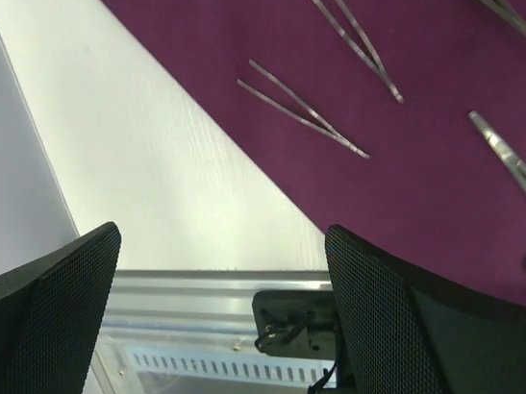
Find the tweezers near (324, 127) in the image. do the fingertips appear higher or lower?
Lower.
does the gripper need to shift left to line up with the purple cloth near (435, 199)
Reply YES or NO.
NO.
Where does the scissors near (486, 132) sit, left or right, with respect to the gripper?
Right.
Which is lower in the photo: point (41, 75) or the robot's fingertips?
The robot's fingertips.
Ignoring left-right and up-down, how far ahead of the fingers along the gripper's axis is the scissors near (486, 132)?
About 8.7 cm.
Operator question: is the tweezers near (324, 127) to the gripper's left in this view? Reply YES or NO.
NO.
